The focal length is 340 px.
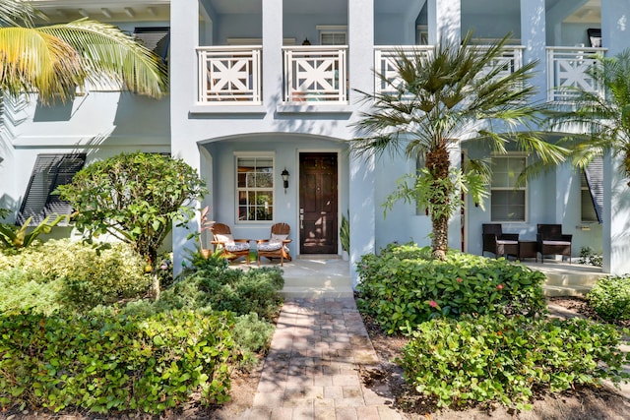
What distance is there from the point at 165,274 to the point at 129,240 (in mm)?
1558

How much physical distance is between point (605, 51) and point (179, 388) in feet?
31.1

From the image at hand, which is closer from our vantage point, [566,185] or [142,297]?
[142,297]

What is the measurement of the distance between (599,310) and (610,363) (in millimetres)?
3346

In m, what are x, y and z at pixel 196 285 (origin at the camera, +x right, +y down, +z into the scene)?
(-1.88, 1.20, 5.37)

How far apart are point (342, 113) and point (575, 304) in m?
5.69

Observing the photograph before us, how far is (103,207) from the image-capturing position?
466cm

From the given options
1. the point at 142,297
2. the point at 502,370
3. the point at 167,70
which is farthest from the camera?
the point at 167,70

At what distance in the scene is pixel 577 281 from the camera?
693 cm

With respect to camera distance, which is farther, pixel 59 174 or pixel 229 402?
pixel 59 174

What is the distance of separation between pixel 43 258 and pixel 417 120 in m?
6.86

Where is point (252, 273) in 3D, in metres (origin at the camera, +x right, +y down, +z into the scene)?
(-1.09, 1.11, 5.89)

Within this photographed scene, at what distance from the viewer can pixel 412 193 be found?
5344 mm

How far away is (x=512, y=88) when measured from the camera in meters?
5.18

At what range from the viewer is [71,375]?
303 cm

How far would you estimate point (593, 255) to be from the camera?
27.8 feet

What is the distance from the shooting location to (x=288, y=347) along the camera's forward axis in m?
4.42

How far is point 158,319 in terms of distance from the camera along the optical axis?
10.7 feet

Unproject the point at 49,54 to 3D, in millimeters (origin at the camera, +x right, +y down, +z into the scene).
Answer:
(-4267, -2501, 5449)

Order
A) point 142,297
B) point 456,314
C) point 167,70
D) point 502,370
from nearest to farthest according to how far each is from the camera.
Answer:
1. point 502,370
2. point 456,314
3. point 142,297
4. point 167,70

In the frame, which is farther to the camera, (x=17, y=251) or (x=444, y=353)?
(x=17, y=251)

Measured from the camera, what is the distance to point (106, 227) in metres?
4.70

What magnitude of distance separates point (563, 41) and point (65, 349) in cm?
1210
